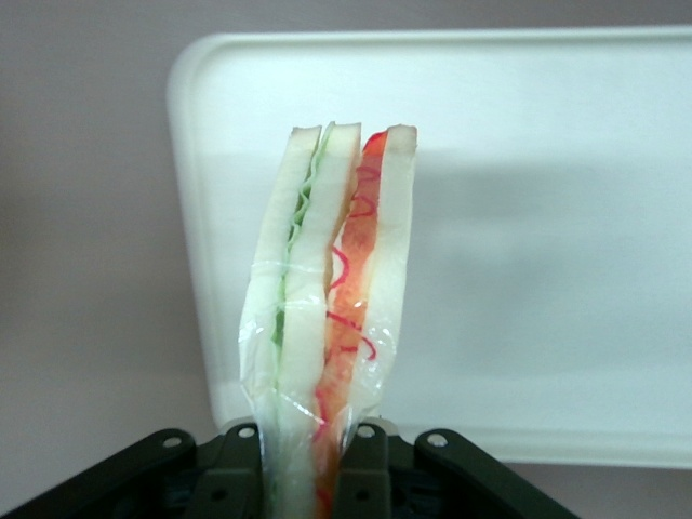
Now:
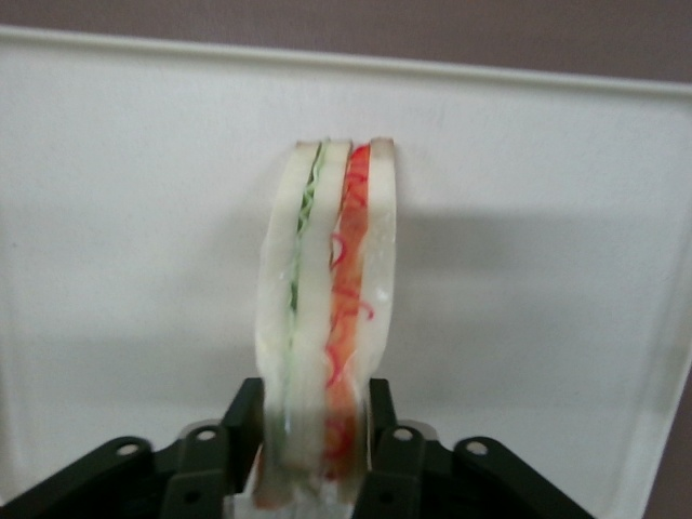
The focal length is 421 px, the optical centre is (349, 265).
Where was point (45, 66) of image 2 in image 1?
[265, 62]
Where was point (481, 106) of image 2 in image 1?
[659, 60]
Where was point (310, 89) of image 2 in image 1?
[496, 60]
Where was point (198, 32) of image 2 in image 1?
[396, 18]
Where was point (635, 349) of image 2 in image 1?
out of view
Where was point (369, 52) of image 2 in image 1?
[552, 20]
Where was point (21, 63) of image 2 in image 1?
[245, 61]
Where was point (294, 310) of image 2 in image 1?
moved
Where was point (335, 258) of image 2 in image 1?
moved
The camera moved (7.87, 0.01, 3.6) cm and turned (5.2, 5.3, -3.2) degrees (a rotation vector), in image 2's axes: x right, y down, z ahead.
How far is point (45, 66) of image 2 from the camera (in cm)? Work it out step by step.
Match in image 1: (265, 62)
Lens distortion: small
With the camera's turn undone = (265, 62) rotated by (-5.2, -5.3, 3.2) degrees = (238, 98)
Shift in x = 238 - 45 = 193 px
Pixels from centre = 238 - 349 = -111 px
Depth = (focal length × move right - pixels from centre × move ahead) / shift = (421 × 7.87 - (-111) × 3.6) / 193 = (3313.27 - (-399.6)) / 193 = 3712.87 / 193 = 19.2 cm
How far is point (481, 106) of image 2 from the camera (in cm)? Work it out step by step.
Match in image 1: (659, 60)
Lens distortion: small
With the camera's turn undone = (659, 60) rotated by (-5.2, -5.3, 3.2) degrees = (602, 131)
Shift in x = 602 - 481 = 121 px
Pixels from centre = 602 - 349 = 253 px
Depth = (focal length × move right - pixels from centre × move ahead) / shift = (421 × 7.87 - 253 × 3.6) / 121 = (3313.27 - 910.8) / 121 = 2402.47 / 121 = 19.9 cm
